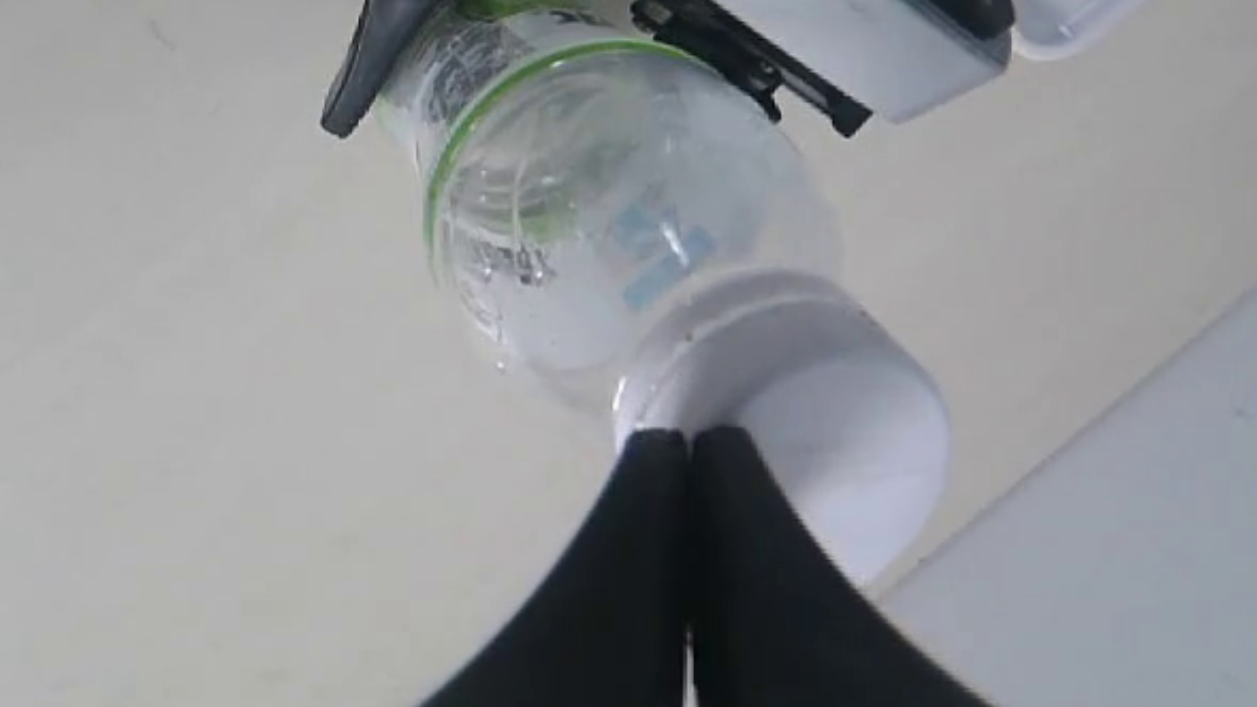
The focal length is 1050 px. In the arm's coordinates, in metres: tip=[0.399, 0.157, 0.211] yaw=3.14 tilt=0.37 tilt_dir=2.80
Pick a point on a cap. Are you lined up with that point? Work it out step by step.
Cap: at (844, 428)
Spot straight below the gripper: (596, 328)
Offset right in the image ≈ 0.018 m
Offset up in the image ≈ 0.008 m (measured in the arm's xy plane; from this camera angle, the point appears below the landing spot)
Image right, in the arm's axes = (cos(yaw), sin(yaw)) = (cos(3.14), sin(3.14)) = (-1.000, 0.002)
Image up, in the arm's axes = (-sin(yaw), cos(yaw)) = (-0.002, -1.000)
Move = offset right × image right + offset up × image up = 0.018 × (-1.000, 0.002) + 0.008 × (-0.002, -1.000) = (-0.018, -0.008) m
Goal = tip + move = (0.399, 0.157) + (-0.018, -0.008) = (0.381, 0.149) m
Length of the move = √((-0.018)² + (-0.008)²) = 0.01970 m
Lined up (within 0.02 m)? 0.01970 < 0.02, so yes
